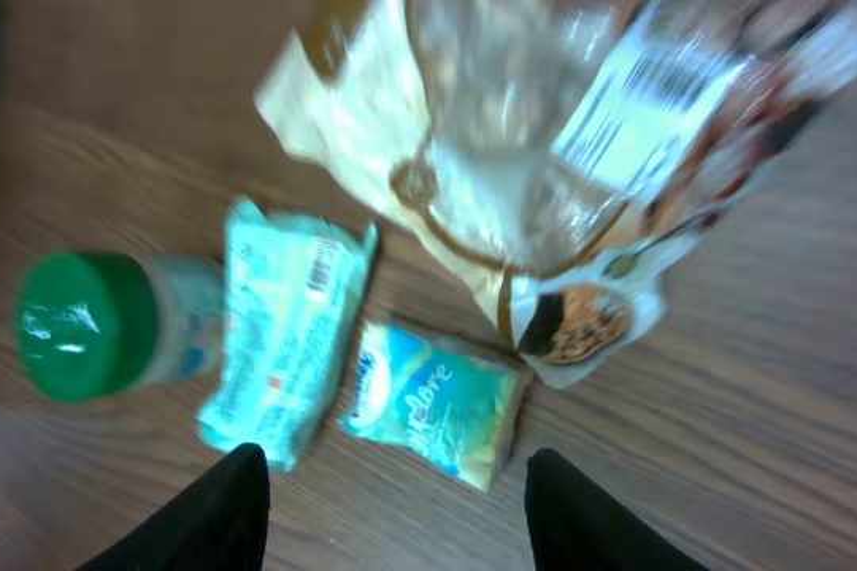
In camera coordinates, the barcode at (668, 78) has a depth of 6.6 in.
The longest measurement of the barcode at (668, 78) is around 0.9 in.
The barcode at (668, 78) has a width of 0.6 in.
